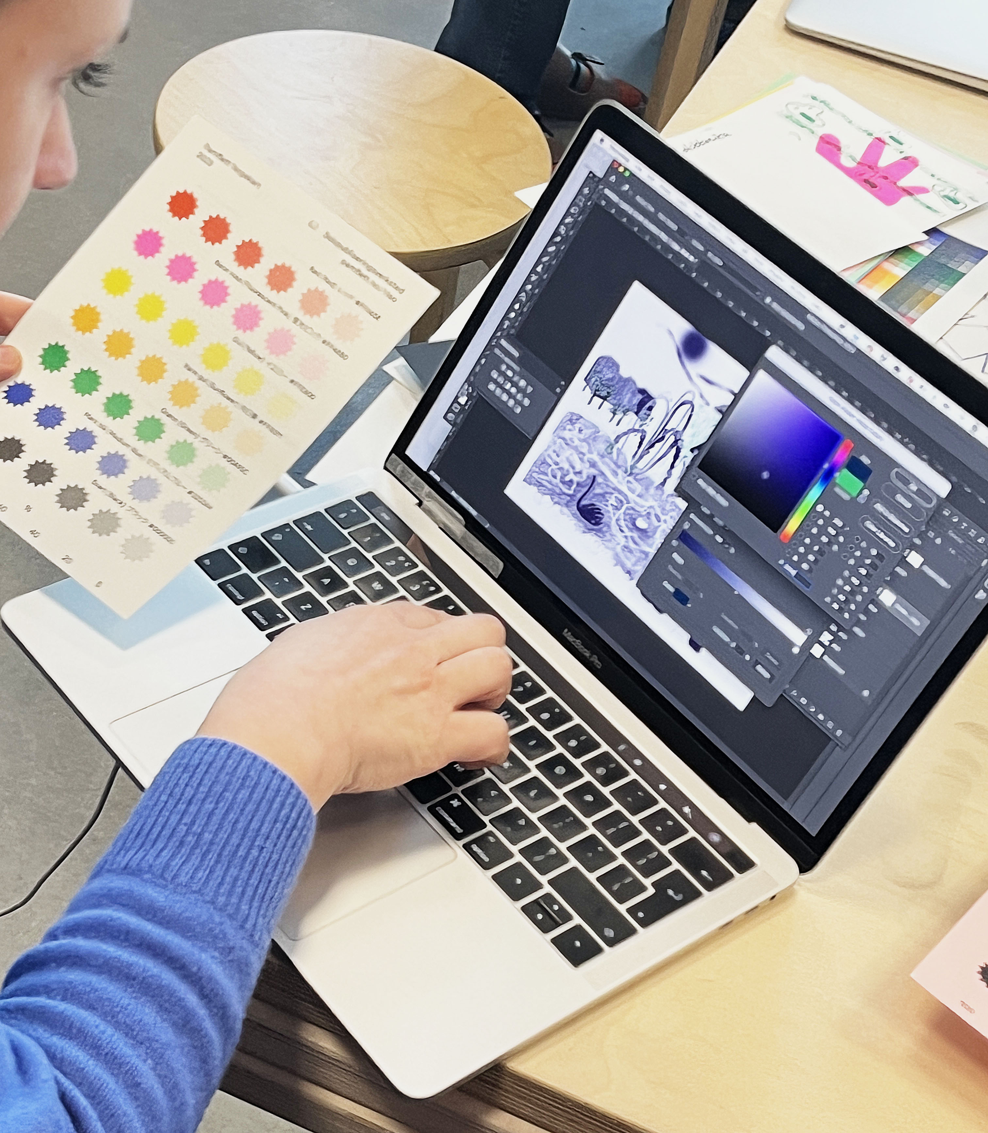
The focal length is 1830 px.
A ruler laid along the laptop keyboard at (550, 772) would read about 25.8 cm.
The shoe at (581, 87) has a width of 8.0 cm.
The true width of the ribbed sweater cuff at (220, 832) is 7.3 cm.
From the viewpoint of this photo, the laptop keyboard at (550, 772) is 86.0 cm away.
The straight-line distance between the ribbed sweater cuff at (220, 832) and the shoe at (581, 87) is 166.1 cm.
